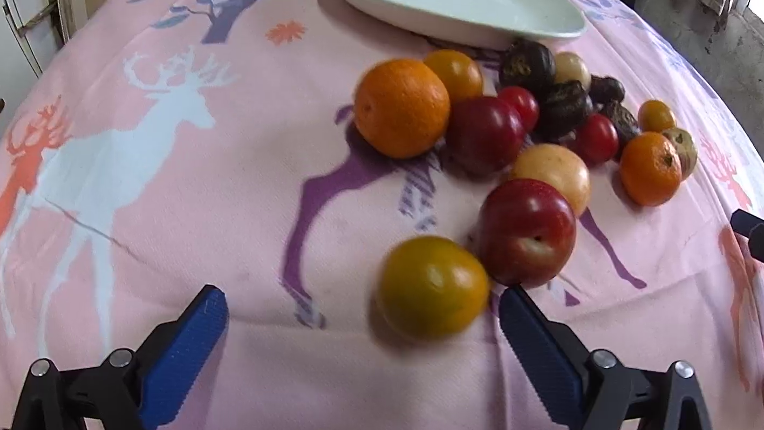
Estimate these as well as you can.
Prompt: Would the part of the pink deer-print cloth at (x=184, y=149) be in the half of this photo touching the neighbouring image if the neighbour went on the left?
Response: yes

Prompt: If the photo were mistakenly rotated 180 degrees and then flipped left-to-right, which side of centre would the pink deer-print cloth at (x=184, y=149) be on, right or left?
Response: left

